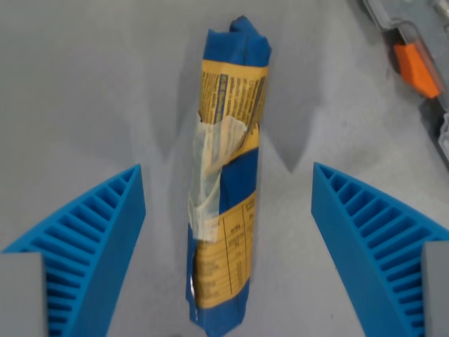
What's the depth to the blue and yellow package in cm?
16.2 centimeters
